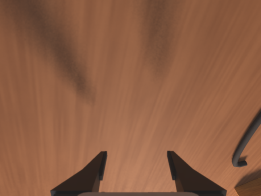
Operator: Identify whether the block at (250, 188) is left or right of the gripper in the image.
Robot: Right
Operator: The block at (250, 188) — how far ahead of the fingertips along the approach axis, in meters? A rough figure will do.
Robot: 0.08 m
